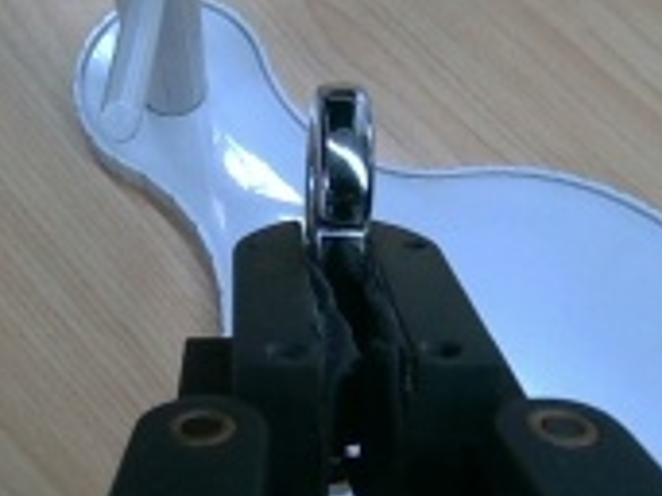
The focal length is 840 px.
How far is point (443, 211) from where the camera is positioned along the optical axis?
247 millimetres

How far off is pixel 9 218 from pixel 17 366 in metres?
0.044

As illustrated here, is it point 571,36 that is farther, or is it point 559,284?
point 571,36

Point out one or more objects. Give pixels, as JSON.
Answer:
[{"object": "small shiny metal ring", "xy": [342, 160]}]

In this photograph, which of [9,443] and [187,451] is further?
[9,443]

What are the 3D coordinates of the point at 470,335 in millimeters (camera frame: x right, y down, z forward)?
(13, 8, 83)

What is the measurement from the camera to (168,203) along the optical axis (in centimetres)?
24.8

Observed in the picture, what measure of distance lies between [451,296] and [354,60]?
18.9 centimetres

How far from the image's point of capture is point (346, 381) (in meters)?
0.090

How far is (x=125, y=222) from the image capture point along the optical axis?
249 millimetres

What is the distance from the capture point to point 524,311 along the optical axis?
0.800ft

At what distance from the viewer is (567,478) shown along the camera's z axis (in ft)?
0.220

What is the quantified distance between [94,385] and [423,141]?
0.405ft

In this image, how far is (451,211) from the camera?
24.8 centimetres

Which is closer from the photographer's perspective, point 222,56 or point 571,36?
point 222,56

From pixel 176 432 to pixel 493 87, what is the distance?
220 millimetres

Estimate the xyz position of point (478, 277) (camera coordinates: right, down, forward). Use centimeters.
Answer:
(4.1, 0.8, 24.5)

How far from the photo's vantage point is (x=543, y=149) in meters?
0.267
